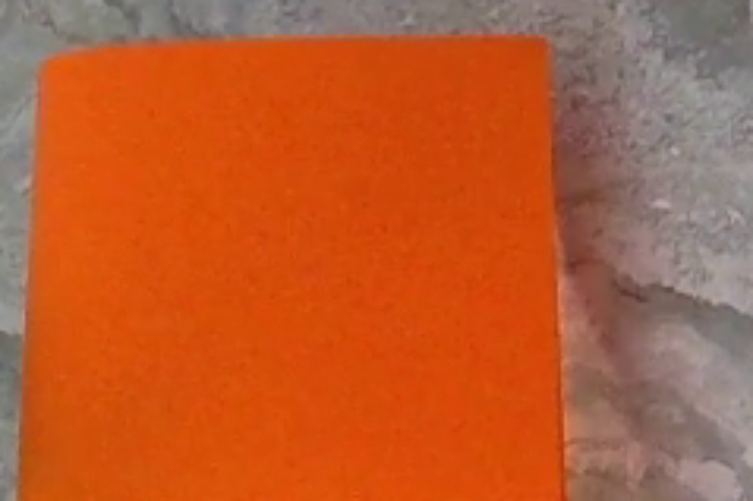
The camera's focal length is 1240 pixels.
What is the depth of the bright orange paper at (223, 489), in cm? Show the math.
Physical size ~ 8.8 cm
Edges: (20, 489), (562, 489)
Apparent size = 562 - 20 = 542 px
Depth = focal length * physical size / apparent size = 1240 * 8.8 / 542 = 20.1 cm
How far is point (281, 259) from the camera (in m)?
0.19
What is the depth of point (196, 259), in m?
0.20
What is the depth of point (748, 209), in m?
0.20
